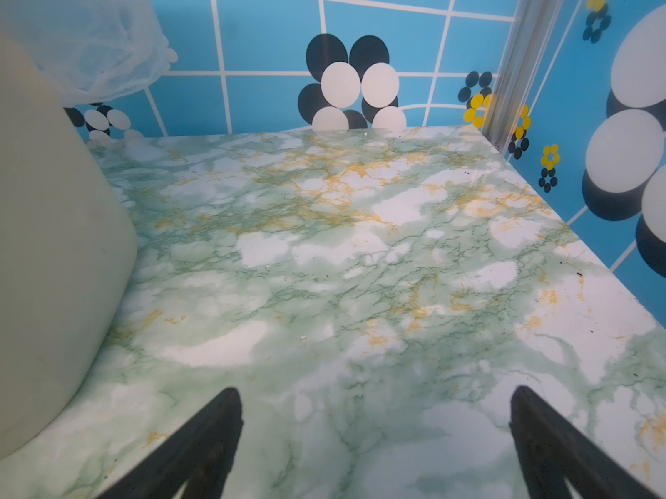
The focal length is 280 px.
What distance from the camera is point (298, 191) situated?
1.044 ft

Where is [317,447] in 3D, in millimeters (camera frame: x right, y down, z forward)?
(-7, 102, 158)

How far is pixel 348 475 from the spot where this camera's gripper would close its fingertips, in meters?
0.083

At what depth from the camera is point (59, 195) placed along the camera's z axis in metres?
0.174

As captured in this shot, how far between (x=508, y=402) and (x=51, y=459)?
0.254m

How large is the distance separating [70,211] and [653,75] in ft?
1.516

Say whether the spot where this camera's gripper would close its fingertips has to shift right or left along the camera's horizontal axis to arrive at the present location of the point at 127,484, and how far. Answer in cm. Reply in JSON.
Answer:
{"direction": "left", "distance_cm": 5.9}

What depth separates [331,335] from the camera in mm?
201

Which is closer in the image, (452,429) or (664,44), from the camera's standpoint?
(452,429)

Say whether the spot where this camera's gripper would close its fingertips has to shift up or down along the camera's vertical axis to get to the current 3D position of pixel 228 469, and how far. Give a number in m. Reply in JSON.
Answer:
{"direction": "down", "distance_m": 0.027}

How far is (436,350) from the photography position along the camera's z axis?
0.190 m

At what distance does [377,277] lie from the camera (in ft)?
0.766

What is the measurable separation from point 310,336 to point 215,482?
0.110 metres

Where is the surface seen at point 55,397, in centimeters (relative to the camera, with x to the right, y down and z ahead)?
(-14.7, 7.4, 17.2)

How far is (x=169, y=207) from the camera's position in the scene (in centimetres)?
30.3

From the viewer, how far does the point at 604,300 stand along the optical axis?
0.207 m

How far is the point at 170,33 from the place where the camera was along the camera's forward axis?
1.174 feet

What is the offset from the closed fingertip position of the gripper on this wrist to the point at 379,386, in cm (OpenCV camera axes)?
(1.8, 3.3, 8.2)

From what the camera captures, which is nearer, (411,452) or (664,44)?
(411,452)

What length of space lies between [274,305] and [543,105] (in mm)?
421

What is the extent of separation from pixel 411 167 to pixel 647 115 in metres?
0.233

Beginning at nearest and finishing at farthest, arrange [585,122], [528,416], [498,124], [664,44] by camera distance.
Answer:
[528,416], [664,44], [585,122], [498,124]

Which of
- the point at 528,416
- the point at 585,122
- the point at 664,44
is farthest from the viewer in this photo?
the point at 585,122

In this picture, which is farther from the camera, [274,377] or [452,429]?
[274,377]

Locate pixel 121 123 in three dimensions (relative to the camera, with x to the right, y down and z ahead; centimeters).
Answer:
(-28.6, -16.2, 42.1)

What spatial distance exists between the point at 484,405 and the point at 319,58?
413 mm

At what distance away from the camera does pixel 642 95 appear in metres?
0.226
